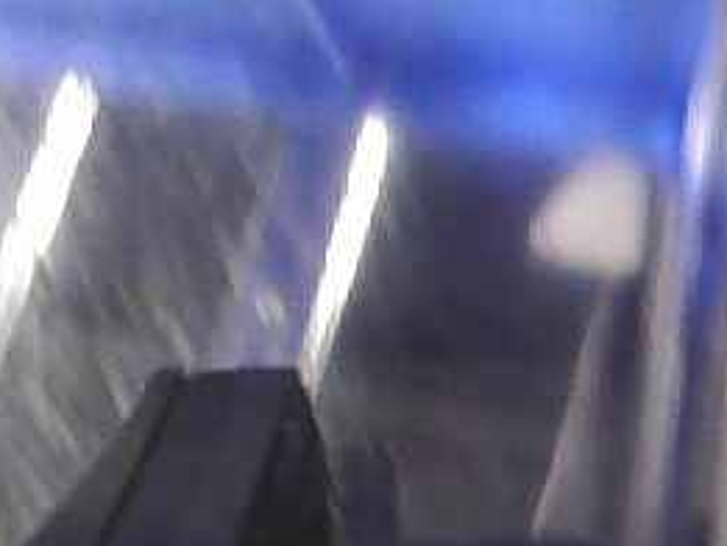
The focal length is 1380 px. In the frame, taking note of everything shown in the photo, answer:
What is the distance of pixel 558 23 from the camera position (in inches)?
9.62

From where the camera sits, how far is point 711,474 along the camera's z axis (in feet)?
0.573

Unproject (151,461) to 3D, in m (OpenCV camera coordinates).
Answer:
(-0.015, 0.013, 0.106)

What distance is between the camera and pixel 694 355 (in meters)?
0.186

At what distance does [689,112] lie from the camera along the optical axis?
25.0 cm

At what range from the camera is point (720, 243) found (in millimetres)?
186

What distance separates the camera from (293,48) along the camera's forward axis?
250 mm

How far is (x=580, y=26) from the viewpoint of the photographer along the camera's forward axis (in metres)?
0.244

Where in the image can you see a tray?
[96,268]

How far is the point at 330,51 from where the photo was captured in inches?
9.78
